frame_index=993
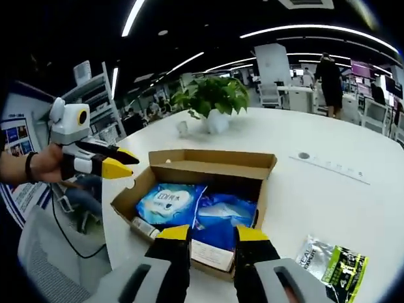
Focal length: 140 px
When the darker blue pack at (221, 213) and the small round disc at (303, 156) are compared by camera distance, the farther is the small round disc.
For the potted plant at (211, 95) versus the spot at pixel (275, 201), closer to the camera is the spot at pixel (275, 201).
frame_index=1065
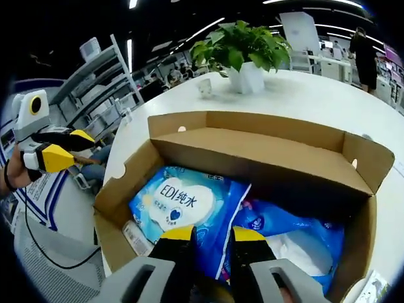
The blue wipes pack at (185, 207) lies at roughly 148 mm from the camera.
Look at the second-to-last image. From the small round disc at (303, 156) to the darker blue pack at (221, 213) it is 339 mm.
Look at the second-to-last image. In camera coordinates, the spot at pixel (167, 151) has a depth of 416 mm.
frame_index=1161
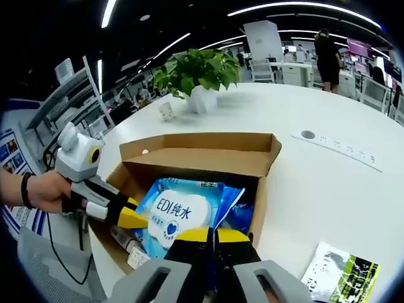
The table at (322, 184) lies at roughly 172 mm from the camera.
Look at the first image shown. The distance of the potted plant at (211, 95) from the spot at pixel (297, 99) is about 2693 mm.
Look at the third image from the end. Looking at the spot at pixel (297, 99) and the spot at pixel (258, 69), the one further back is the spot at pixel (258, 69).
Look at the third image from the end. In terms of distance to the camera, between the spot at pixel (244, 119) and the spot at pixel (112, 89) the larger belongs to the spot at pixel (112, 89).
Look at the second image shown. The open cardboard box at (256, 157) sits 113 mm from the camera.
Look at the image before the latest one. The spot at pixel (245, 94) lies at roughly 484 mm from the camera.
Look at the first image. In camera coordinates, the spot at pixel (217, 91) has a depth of 574 mm.
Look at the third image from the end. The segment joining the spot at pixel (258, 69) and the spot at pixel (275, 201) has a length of 5904 mm.
